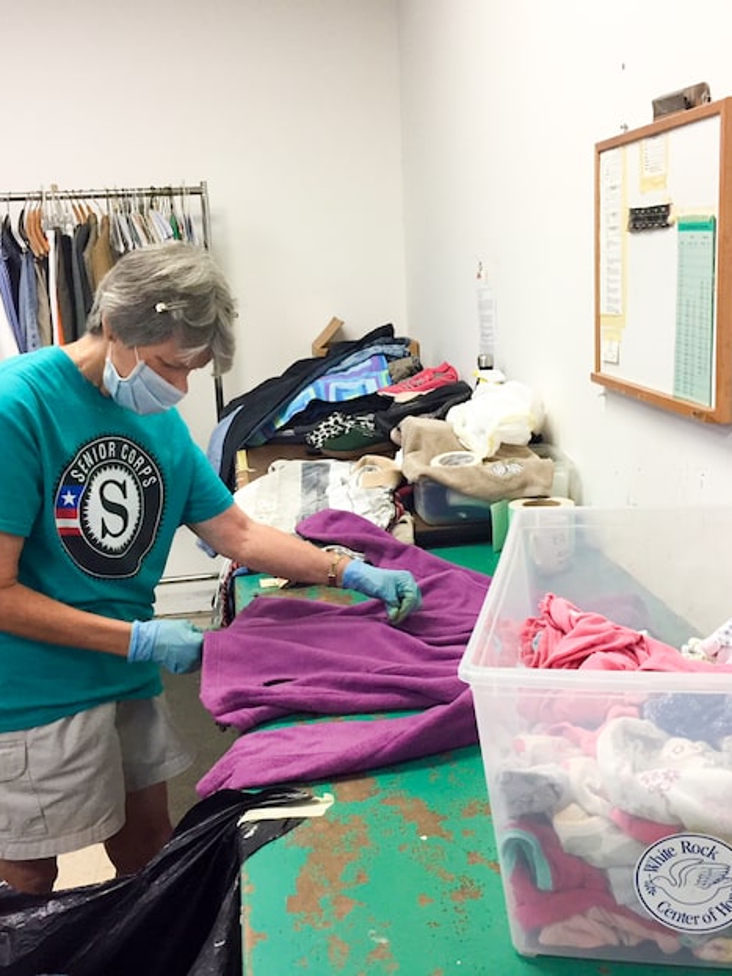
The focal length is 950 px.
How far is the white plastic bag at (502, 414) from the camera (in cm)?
220.1
